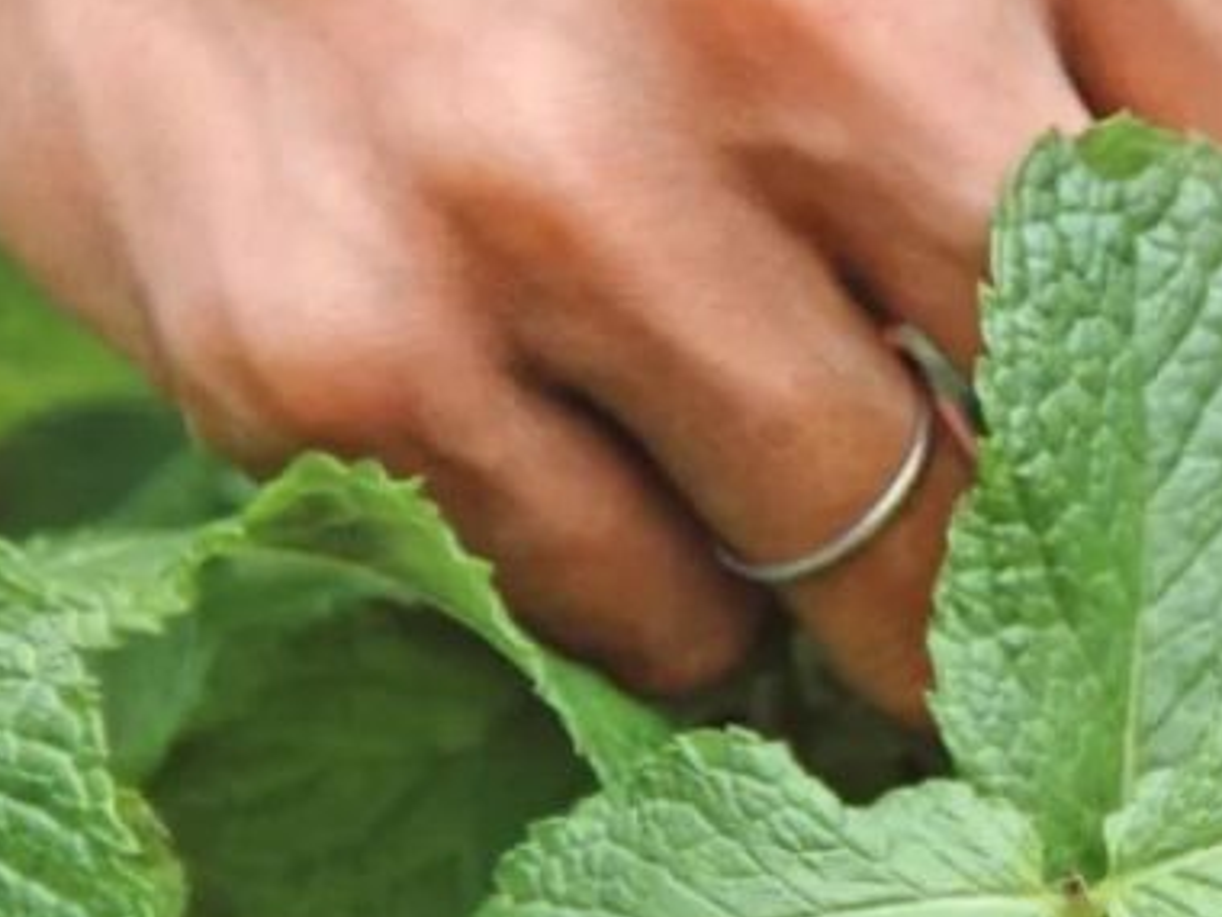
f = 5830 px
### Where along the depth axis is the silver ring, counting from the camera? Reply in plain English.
The distance between the lens and the silver ring is 382 millimetres.

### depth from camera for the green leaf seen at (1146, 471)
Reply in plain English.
The estimated depth of the green leaf seen at (1146, 471) from the camera is 360 millimetres.

